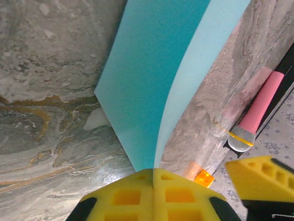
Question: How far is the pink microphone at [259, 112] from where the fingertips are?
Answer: 35.3 centimeters

